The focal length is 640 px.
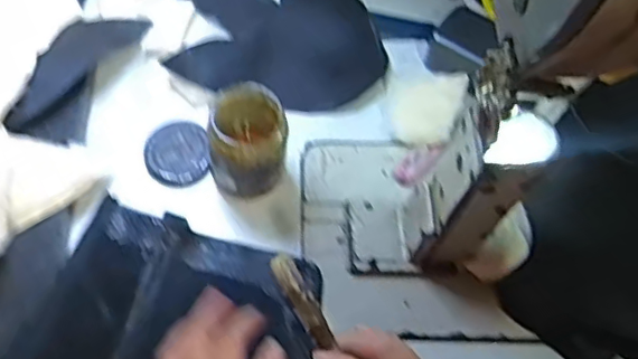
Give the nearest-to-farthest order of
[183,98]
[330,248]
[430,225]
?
[430,225] < [330,248] < [183,98]

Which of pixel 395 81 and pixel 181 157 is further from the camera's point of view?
pixel 395 81

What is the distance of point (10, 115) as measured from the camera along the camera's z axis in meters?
0.53

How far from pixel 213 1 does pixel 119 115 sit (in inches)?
6.47

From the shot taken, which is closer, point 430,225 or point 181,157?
point 430,225

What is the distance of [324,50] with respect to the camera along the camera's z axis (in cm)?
64.7

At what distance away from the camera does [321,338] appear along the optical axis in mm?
402

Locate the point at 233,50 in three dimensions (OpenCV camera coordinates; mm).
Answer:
(-88, -132, 638)

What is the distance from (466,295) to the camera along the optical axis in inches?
21.57

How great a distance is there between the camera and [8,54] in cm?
57.7

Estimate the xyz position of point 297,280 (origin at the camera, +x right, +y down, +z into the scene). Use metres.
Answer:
(-0.015, 0.064, 0.412)

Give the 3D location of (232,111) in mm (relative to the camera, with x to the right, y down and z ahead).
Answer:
(-76, -60, 548)

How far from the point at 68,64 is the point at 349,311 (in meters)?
0.34

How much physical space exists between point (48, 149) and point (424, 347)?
35.6 centimetres

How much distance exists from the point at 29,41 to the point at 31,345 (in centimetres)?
29.0

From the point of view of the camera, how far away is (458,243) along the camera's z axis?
1.672 ft

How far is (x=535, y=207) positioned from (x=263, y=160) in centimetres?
21.8

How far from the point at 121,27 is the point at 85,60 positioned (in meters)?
0.05

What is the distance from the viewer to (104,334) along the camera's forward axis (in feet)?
1.66

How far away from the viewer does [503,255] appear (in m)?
0.54

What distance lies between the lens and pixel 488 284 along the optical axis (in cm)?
54.2

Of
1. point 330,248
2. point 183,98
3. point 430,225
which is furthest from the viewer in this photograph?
point 183,98
